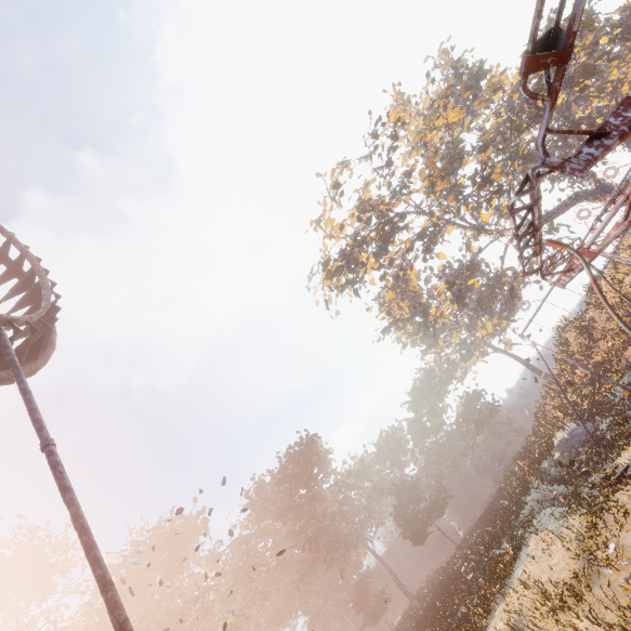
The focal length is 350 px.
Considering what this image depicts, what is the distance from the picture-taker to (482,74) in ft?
126

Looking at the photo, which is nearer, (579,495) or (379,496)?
(579,495)

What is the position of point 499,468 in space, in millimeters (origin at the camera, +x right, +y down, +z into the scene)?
(27807, 23015, 50901)

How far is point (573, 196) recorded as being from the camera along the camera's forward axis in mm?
30070

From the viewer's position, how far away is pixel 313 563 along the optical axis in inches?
1855

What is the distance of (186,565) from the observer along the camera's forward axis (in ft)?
174

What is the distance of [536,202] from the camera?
90.2 inches

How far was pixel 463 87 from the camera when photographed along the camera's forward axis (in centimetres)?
3936

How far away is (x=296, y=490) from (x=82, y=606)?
33.7 m

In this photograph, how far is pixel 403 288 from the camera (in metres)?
60.6

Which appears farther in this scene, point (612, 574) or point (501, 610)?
point (501, 610)

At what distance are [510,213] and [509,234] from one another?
35133mm

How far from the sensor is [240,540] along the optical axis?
6219 cm

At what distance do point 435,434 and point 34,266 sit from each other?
187 ft

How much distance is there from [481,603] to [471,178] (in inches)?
1042

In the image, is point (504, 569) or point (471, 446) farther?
point (471, 446)

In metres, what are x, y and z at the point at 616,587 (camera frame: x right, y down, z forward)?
(6.67, 6.01, 7.34)

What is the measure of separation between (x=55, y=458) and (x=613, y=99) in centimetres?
6362

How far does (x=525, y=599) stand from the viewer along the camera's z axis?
10.1 metres

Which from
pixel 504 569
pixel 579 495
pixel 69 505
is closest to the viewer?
pixel 69 505

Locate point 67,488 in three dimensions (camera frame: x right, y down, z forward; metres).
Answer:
(-3.62, 2.54, 5.07)

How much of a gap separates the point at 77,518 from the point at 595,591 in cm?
1056

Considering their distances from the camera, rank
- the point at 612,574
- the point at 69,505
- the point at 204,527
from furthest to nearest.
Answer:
the point at 204,527 > the point at 612,574 > the point at 69,505
